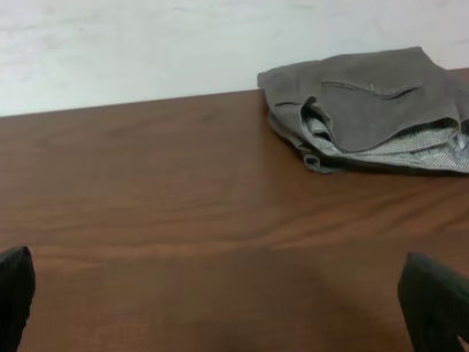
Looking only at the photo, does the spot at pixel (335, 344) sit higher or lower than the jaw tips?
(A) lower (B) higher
A
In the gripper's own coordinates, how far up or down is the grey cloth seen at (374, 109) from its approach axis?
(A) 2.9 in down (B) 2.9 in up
A
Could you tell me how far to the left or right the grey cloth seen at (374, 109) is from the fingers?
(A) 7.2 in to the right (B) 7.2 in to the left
A
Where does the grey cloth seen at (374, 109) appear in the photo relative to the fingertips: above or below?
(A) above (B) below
A
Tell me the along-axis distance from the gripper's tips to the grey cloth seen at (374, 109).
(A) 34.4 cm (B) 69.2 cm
A
